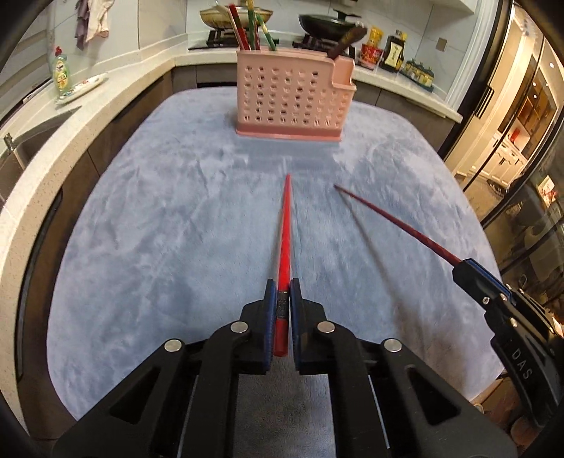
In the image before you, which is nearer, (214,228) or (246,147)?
(214,228)

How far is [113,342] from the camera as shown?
0.450ft

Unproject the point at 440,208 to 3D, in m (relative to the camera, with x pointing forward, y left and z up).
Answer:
(0.295, -0.266, 0.034)

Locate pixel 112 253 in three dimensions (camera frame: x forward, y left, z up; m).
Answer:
(0.187, 0.191, -0.028)

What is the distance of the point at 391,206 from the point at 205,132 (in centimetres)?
31.7

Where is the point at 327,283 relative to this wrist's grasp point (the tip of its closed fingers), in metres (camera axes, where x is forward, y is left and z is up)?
(0.074, -0.044, -0.019)

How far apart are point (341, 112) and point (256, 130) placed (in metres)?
0.14

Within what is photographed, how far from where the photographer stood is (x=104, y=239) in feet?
0.64

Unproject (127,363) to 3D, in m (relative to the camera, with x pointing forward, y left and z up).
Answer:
(0.130, 0.141, -0.123)

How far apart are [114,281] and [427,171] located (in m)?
0.53

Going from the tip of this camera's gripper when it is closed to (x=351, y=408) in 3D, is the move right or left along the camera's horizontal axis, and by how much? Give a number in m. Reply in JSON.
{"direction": "right", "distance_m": 0.018}

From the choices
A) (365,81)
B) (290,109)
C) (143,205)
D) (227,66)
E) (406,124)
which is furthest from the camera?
(365,81)

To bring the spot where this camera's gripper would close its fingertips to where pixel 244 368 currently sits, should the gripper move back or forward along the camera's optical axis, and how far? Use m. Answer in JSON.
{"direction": "back", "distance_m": 0.067}

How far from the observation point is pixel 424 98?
0.67 meters

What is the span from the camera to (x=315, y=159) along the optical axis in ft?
1.02

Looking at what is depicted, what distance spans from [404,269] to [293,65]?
0.30 meters

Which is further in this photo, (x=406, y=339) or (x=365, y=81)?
(x=365, y=81)

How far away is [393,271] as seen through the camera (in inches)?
8.61

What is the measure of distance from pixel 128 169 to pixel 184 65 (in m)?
0.56

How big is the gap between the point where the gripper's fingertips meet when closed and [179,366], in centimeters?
8.5

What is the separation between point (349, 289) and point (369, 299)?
0.02 m

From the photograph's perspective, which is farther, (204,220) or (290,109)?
(290,109)

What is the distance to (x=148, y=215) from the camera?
22.1cm

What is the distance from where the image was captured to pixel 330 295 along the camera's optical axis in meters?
0.20

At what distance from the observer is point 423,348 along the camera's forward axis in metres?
0.17

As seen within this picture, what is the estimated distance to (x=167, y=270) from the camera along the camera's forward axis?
18.9 cm

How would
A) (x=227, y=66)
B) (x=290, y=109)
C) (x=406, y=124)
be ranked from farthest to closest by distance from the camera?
(x=227, y=66) → (x=406, y=124) → (x=290, y=109)
